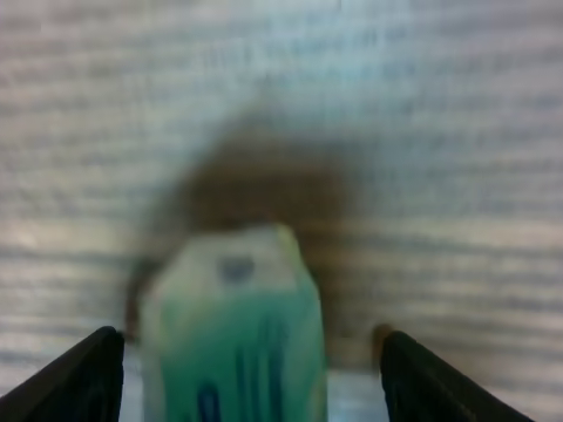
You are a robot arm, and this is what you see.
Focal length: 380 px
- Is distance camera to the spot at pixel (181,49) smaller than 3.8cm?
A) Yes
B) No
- B
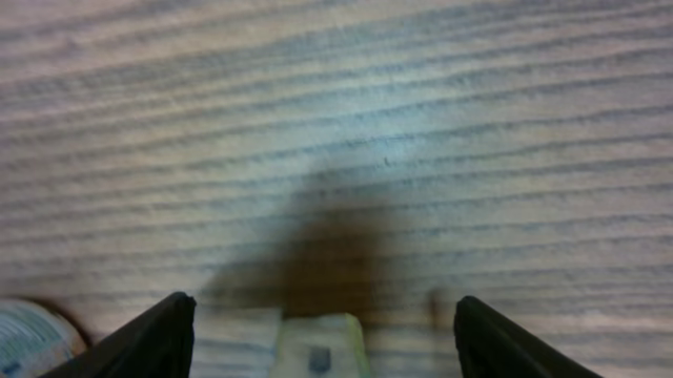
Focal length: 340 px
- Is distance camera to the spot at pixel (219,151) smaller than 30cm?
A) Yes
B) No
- A
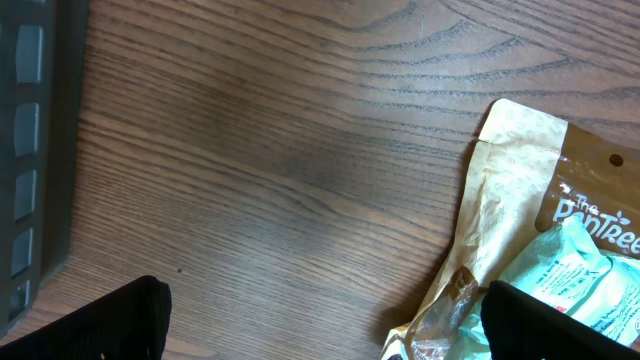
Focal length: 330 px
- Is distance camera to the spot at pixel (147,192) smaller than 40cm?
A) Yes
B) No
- A
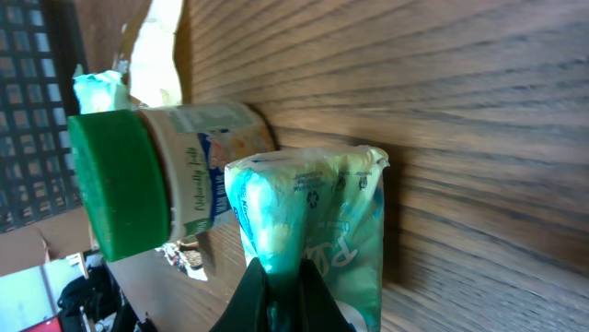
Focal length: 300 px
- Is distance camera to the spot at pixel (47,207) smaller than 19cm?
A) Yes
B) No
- B
